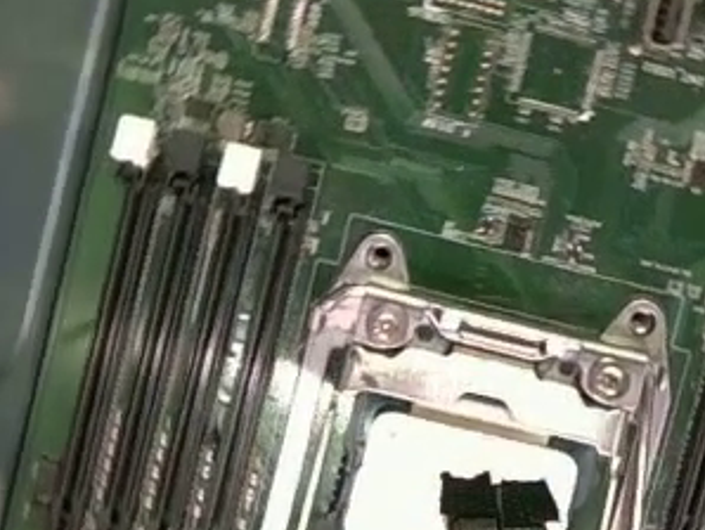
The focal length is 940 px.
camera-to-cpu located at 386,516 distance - 19.6 cm.
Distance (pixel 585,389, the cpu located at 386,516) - 4.8 cm.
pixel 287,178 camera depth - 17.8 cm.
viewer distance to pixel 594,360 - 19.0 cm.
